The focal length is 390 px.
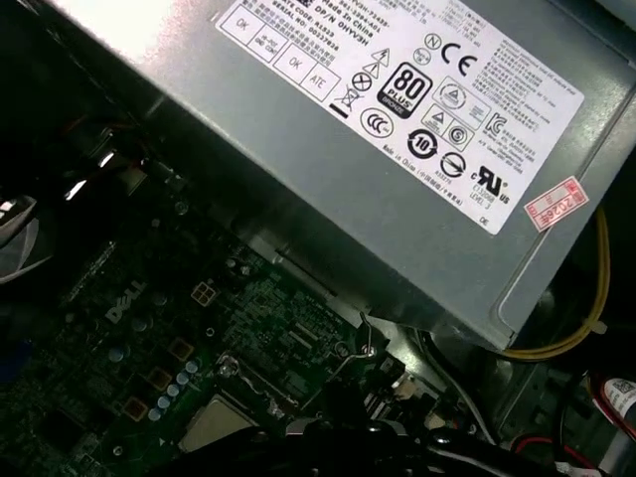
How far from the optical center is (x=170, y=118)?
103 mm

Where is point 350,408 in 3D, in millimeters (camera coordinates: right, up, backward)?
(10, -52, -123)

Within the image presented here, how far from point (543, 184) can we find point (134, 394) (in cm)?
20.8

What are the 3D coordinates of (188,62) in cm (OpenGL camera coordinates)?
(-2.8, 3.9, -8.5)

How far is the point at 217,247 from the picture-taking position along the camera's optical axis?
221mm

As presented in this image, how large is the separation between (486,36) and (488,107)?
0.018m

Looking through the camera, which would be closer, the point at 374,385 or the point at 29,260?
the point at 29,260

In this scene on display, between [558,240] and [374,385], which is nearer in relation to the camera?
[558,240]

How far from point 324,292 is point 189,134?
137 millimetres

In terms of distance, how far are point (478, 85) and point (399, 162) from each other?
0.089ft

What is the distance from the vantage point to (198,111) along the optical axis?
0.084m

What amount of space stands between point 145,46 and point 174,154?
0.271 ft

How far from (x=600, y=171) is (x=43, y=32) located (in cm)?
15.4

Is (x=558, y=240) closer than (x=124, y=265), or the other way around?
(x=558, y=240)

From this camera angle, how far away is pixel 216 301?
8.54 inches

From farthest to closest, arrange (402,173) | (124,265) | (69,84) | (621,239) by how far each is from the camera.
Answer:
(124,265), (621,239), (69,84), (402,173)

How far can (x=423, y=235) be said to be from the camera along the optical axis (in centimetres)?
8.5

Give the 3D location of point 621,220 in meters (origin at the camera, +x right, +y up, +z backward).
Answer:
(0.133, 0.010, -0.171)

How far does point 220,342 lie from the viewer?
8.45 inches

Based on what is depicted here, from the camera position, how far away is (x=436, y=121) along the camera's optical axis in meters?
0.089

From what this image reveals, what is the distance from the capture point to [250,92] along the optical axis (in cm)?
8.5

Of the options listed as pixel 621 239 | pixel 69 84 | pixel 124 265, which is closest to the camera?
pixel 69 84

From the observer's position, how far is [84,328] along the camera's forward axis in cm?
20.8
